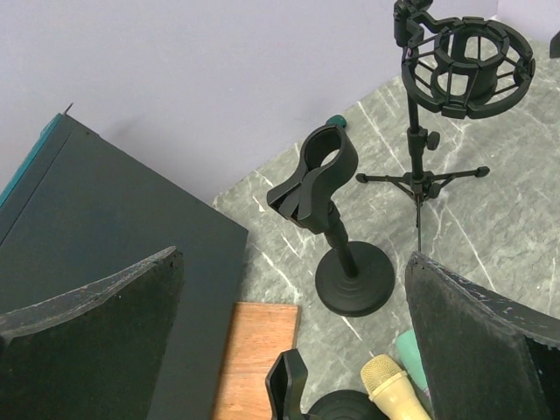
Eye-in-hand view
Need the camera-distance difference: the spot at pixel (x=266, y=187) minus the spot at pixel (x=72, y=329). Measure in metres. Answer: About 0.599 m further away.
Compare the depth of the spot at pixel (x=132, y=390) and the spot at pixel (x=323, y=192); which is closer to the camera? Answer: the spot at pixel (x=132, y=390)
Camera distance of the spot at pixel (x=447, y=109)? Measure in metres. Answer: Roughly 0.272 m from the viewpoint.
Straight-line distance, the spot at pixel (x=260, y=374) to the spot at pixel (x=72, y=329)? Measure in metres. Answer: Looks like 0.439 m.
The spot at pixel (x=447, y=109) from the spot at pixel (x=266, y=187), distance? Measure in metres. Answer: The distance is about 0.434 m.
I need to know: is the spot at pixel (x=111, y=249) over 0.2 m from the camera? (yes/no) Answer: yes
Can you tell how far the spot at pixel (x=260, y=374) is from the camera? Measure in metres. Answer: Estimated at 0.477 m.
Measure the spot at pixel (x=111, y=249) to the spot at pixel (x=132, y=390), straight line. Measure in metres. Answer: Roughly 0.349 m.
